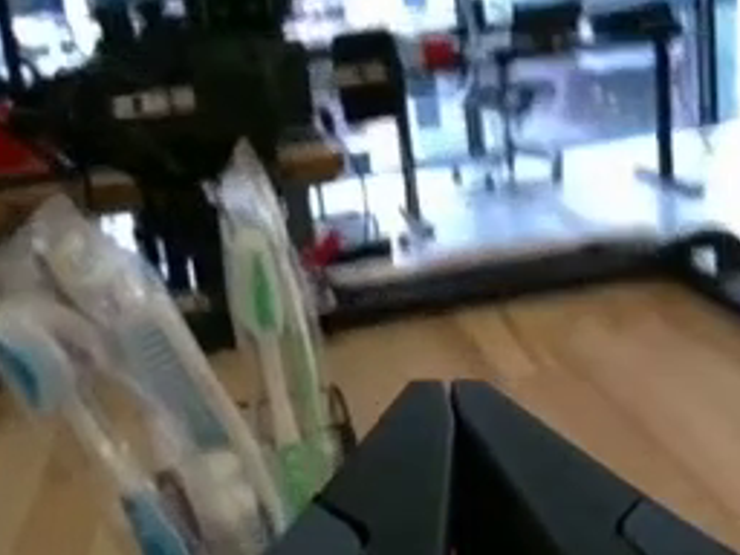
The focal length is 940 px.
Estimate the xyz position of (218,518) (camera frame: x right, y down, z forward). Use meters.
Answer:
(-0.044, 0.070, 0.273)

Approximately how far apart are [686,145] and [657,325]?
171.58 inches

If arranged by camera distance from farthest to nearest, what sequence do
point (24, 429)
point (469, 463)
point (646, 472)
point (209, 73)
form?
1. point (24, 429)
2. point (209, 73)
3. point (646, 472)
4. point (469, 463)

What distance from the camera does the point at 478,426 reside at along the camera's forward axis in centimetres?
9.1

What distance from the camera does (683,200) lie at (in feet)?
12.94

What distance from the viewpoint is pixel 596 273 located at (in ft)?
2.59

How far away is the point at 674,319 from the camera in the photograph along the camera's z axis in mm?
697

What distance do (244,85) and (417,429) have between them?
0.49 meters

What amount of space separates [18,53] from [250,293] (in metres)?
2.48

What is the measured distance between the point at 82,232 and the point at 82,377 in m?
0.04

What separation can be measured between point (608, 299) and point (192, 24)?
393 millimetres

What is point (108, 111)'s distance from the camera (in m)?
0.57

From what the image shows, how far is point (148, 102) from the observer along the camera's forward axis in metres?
0.57

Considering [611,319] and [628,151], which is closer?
[611,319]

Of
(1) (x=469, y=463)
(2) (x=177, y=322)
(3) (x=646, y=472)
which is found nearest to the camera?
(1) (x=469, y=463)

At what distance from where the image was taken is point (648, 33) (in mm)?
4391

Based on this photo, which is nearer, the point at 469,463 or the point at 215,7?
the point at 469,463

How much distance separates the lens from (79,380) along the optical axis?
0.852 ft

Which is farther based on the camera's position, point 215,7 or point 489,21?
point 489,21

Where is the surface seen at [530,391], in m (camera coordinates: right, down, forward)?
(0.104, 0.074, 0.609)

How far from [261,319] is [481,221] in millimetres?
3820

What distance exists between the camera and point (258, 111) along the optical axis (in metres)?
0.56

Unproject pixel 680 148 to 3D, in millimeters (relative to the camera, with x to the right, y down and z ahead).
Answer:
(1566, -649, 4723)
